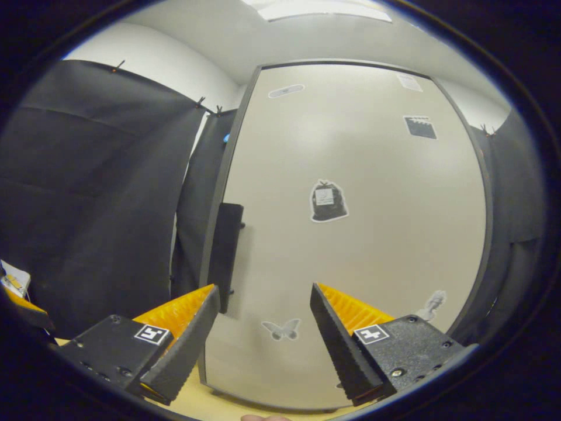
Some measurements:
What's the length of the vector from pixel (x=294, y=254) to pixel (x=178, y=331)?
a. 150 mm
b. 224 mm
a
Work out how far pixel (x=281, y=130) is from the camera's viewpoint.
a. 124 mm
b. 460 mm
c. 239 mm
c
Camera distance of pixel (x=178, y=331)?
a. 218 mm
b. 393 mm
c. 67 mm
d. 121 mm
c
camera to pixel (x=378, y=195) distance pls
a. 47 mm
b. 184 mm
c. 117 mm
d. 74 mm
b
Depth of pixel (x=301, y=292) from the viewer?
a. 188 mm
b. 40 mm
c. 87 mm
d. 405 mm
a
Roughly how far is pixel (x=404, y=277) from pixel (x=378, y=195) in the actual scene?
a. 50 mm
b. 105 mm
b
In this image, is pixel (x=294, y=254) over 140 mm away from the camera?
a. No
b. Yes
b
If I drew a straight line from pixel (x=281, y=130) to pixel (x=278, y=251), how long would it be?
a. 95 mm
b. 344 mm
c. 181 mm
c
